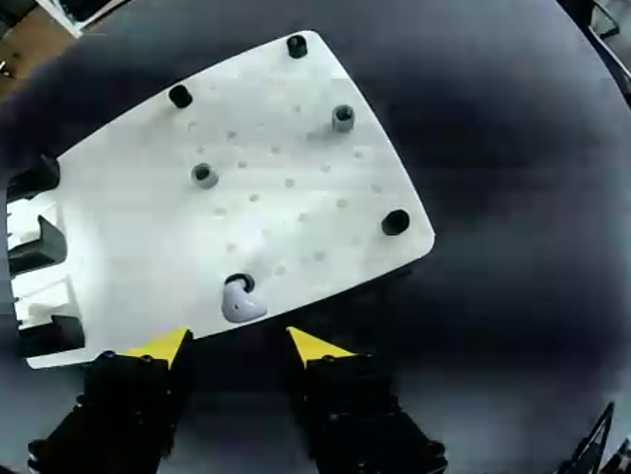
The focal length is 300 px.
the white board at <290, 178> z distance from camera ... 151 mm
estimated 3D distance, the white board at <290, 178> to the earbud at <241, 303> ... 69 mm
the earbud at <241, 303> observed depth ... 114 mm
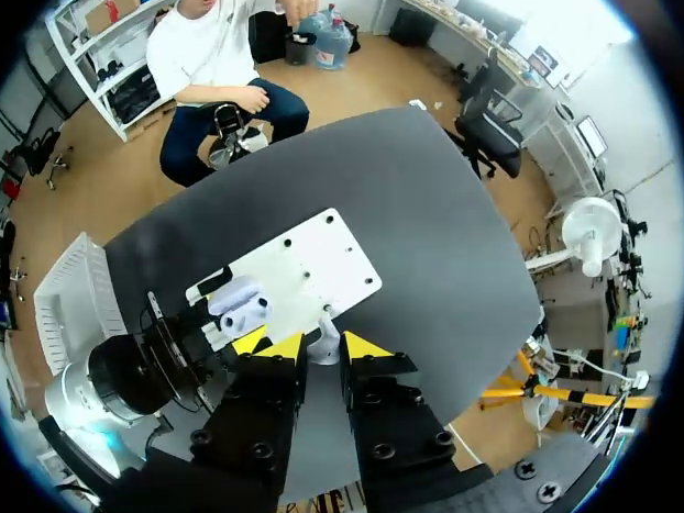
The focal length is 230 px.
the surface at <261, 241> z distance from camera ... 371 mm
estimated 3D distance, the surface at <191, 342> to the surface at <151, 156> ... 1561 mm
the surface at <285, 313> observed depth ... 348 mm
